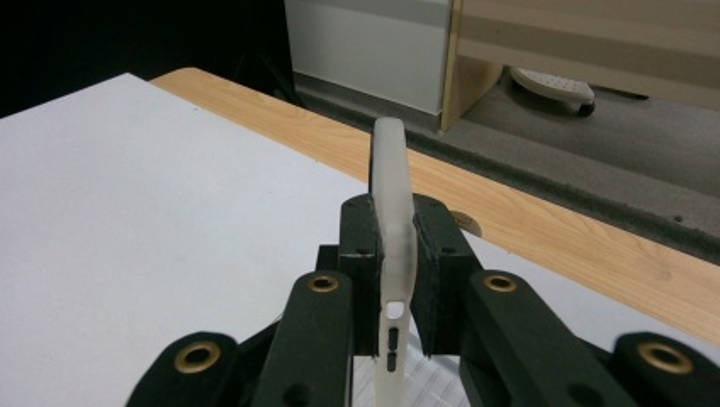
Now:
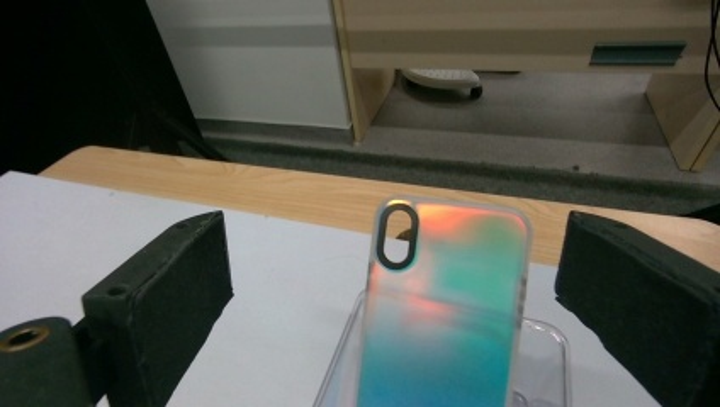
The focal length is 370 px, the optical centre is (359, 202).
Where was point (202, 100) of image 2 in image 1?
[304, 55]
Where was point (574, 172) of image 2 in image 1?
[674, 222]
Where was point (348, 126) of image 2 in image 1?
[437, 113]
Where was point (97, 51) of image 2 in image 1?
out of view
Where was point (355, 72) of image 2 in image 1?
[459, 59]
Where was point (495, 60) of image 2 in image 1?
[616, 76]
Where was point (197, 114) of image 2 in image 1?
[296, 67]
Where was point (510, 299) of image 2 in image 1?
hidden
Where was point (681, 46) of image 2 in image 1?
out of view
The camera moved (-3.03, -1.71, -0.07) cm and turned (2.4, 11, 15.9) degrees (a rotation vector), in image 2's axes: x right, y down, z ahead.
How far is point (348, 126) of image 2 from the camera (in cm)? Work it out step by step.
Same point in image 1: (437, 113)
Lens distortion: small
Without the rotation = (437, 113) rotated by (-2.4, -11, -15.9) degrees = (341, 123)
Shift in x = 341 - 348 = -7 px, too small to triangulate
Estimated depth: about 153.6 cm
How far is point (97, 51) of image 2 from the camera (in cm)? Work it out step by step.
Same point in image 1: out of view, so can't triangulate
Estimated depth: about 118.3 cm
